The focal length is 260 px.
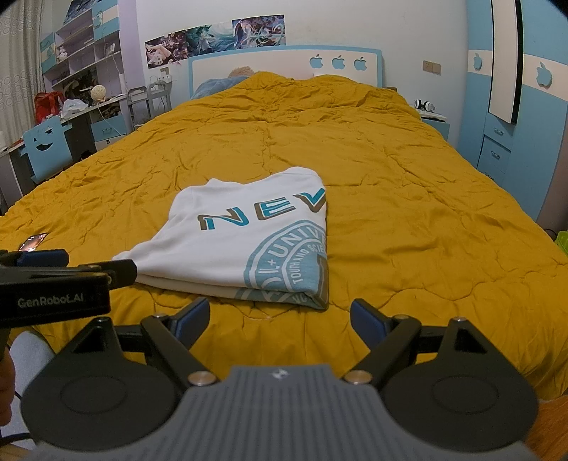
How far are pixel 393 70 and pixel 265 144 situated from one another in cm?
159.0

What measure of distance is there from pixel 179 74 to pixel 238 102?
1.04 metres

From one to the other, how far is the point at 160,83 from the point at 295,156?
6.040 ft

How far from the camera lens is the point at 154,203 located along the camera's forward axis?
1.667 ft

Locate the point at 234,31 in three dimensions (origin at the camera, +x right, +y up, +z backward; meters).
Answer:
(-0.381, 1.685, -1.638)

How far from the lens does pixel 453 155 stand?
2.325 feet

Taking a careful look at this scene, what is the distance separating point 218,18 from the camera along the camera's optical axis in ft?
5.15

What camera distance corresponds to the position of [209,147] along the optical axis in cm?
83.3

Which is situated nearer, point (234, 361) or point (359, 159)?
point (234, 361)

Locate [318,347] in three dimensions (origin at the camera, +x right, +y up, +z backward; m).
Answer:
(0.034, -0.099, -0.228)

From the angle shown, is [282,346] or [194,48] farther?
[194,48]

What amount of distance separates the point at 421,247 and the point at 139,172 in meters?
0.75

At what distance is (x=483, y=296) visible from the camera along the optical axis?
0.24 metres

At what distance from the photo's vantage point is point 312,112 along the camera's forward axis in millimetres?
1159

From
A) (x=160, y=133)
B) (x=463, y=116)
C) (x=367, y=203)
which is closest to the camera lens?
(x=367, y=203)

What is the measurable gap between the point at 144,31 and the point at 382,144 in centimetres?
242.2

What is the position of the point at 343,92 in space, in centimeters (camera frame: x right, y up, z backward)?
(36.0, 86.4, -136.1)

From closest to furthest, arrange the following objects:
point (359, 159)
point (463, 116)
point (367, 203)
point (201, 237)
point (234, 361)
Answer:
1. point (234, 361)
2. point (201, 237)
3. point (367, 203)
4. point (359, 159)
5. point (463, 116)

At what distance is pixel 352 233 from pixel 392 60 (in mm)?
1986

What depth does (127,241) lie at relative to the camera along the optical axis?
37.7 centimetres

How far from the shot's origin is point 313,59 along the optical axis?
1669 millimetres

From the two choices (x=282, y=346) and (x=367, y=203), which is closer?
(x=282, y=346)

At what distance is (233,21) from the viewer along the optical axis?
1578 millimetres
